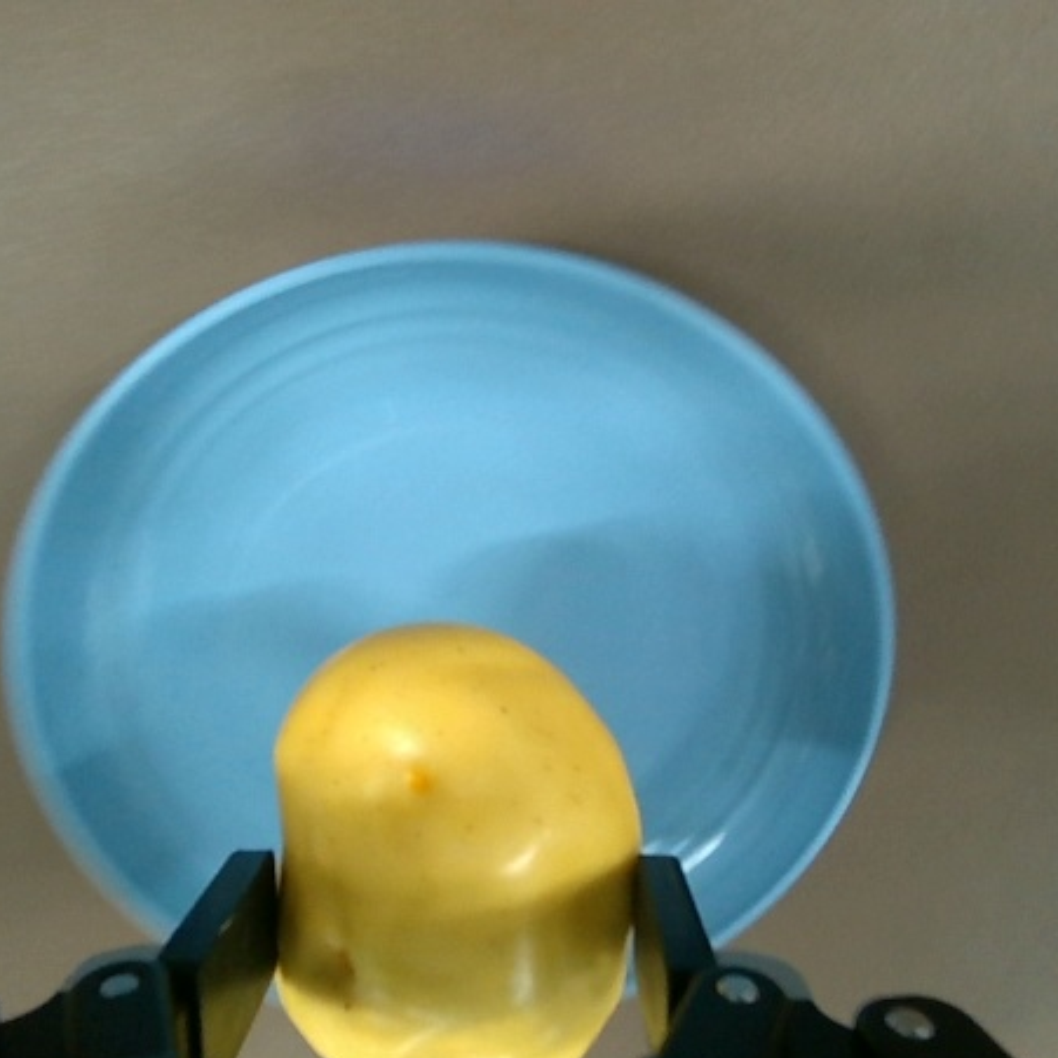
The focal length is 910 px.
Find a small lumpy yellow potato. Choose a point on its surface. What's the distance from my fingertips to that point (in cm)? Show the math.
Where the fingertips would meet: at (459, 897), depth ≈ 16.4 cm
Small lumpy yellow potato: at (456, 864), depth ≈ 13.8 cm
Forward = object depth - fingertip depth = 13.8 - 16.4 = -2.6 cm
Right of the fingertips ≈ 0.1 cm
Down from the fingertips ≈ -1.5 cm
Total distance = √(forward² + right² + down²) = √((-2.6)² + 0.1² + (-1.5)²) = 3.0 cm
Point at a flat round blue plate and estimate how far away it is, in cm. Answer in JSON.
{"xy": [723, 493], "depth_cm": 21.0}
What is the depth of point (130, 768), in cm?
22.2
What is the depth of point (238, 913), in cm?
13.5
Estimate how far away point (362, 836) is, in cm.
13.9
